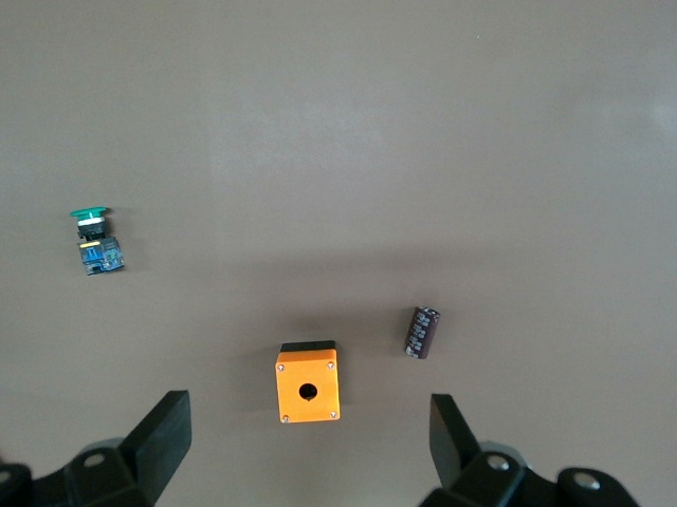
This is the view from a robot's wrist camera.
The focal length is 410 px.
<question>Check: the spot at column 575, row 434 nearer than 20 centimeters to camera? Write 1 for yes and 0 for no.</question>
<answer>0</answer>
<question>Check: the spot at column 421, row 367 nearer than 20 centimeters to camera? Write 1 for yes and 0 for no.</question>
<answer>0</answer>
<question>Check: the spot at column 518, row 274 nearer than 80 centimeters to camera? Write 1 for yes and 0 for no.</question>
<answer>1</answer>
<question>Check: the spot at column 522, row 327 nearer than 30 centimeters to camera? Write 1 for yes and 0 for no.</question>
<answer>0</answer>
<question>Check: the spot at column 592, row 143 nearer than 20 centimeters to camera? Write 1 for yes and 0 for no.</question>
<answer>0</answer>
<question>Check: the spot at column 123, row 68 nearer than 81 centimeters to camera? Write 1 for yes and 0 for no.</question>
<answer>1</answer>
